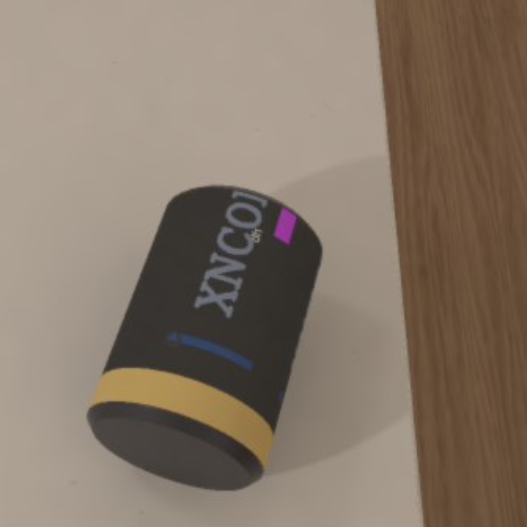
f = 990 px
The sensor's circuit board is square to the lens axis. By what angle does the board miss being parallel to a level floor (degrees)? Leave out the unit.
29
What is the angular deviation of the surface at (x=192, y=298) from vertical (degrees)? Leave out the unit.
78
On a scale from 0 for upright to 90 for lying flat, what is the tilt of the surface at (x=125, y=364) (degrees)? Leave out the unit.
46
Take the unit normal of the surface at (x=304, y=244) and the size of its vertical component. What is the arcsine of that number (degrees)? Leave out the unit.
39
